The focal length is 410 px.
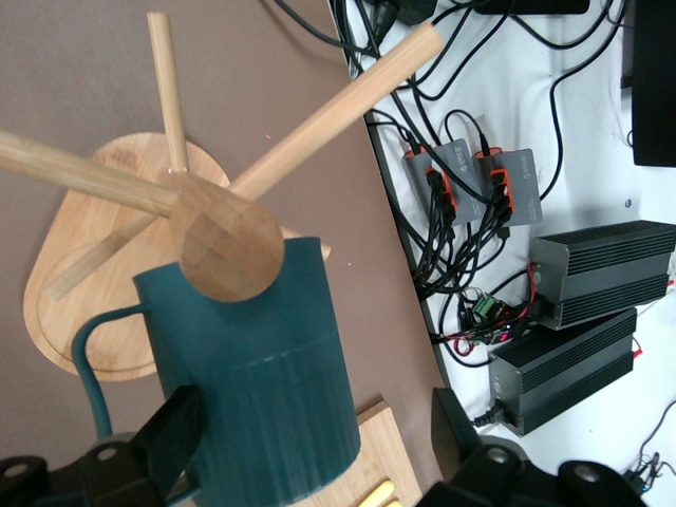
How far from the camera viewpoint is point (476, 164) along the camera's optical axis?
0.477m

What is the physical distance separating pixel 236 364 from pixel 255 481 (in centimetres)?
4.3

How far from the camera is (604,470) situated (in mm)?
97

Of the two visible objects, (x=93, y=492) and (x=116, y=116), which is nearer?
(x=93, y=492)

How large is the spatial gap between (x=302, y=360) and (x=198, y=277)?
6.5 centimetres

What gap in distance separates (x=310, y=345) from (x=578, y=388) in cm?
60.2

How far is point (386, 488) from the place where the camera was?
1.695ft

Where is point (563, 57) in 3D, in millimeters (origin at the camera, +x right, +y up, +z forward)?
(282, 255, 515)

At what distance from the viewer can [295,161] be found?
12.7 cm

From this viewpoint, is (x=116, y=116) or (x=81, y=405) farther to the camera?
(x=81, y=405)

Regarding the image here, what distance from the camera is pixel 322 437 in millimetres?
151

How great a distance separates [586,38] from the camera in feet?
1.718

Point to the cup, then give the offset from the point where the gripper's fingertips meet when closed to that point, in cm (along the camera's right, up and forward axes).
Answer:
[259,392], offset (-1.8, 1.6, -2.3)

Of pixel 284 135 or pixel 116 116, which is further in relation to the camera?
pixel 284 135

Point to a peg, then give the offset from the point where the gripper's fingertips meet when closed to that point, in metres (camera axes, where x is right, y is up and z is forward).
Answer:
[229, 243], offset (-0.015, 0.066, -0.072)

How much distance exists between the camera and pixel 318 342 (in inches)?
5.99

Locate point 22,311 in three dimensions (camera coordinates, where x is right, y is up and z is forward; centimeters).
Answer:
(-25.5, -4.2, 32.5)

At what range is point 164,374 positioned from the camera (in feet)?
0.505
